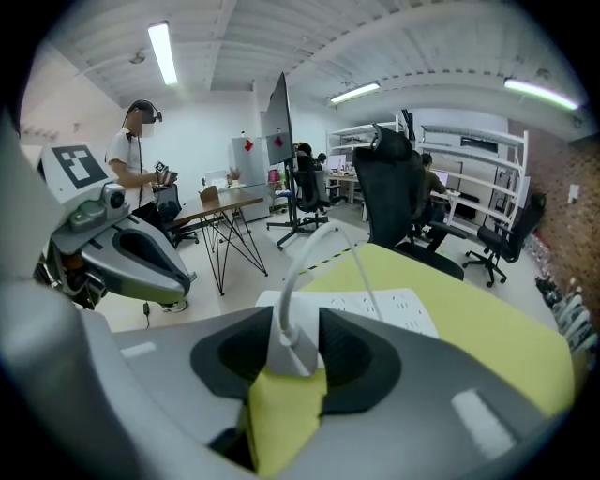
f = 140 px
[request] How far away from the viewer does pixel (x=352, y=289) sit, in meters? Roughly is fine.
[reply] 0.21 meters.
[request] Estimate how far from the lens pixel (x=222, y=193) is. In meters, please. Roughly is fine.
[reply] 1.40 meters.
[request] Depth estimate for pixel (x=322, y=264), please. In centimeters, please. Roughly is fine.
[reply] 138 centimeters.
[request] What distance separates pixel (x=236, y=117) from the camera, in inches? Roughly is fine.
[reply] 81 inches.
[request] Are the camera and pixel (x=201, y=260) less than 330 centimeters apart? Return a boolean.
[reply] True
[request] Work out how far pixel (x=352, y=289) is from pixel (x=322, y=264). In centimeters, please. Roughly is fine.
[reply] 119 centimeters.
